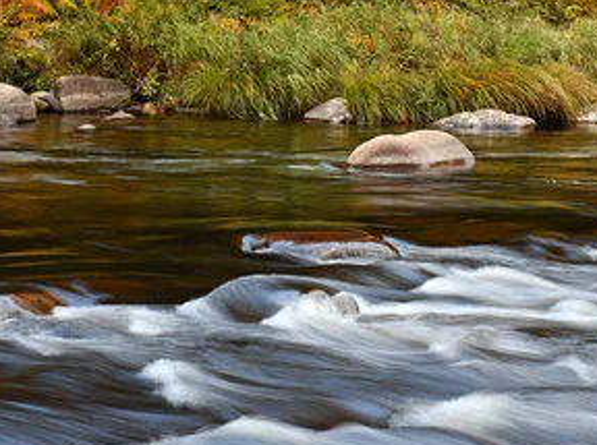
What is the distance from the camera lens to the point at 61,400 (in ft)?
15.5

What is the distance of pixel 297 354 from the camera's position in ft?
17.8

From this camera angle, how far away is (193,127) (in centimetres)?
1412

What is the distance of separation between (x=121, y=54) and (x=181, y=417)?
12613 mm

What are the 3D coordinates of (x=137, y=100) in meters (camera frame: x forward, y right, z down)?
(16.80, -1.73, -1.32)

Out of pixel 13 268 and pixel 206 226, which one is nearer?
pixel 13 268

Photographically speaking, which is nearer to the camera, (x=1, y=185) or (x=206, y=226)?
(x=206, y=226)

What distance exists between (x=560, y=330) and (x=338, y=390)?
3.86 feet

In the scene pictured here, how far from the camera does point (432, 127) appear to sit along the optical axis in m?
14.3

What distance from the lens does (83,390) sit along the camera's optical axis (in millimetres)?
4851

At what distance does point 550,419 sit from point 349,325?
1.17 metres

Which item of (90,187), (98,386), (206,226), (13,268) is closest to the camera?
(98,386)

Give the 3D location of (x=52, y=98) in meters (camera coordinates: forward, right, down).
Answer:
(16.40, -2.59, -1.31)

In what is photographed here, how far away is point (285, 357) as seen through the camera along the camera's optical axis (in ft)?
17.7

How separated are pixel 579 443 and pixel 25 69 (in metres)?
13.3

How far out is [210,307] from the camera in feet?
19.5

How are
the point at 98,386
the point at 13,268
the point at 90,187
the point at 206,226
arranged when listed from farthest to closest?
the point at 90,187 > the point at 206,226 > the point at 13,268 > the point at 98,386

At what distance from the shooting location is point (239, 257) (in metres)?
6.89

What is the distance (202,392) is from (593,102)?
35.4 feet

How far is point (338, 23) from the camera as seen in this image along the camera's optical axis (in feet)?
56.8

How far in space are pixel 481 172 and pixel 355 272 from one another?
3680mm

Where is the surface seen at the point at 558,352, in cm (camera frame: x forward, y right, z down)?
(554, 92, 46)
